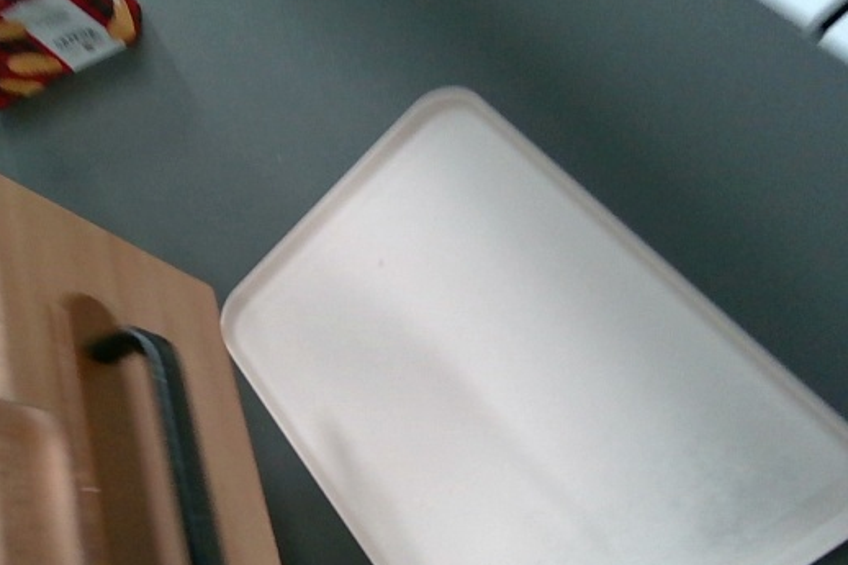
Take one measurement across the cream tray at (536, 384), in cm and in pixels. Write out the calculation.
True span ≈ 27.3 cm
Edge pixels: (344, 520), (686, 283)
Span in the image = √((686 - 344)² + (520 - 283)²) = 416 px
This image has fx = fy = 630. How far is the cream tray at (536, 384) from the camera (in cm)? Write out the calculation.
Distance from the camera = focal length × true span / span in the image = 630 × 27.3 / 416 = 41.3 cm
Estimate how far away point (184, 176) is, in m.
0.566
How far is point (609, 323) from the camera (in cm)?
40.2
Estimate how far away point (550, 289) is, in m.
0.420
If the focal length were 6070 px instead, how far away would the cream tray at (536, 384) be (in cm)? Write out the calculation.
Distance from the camera = focal length × true span / span in the image = 6070 × 27.3 / 416 = 398.3 cm
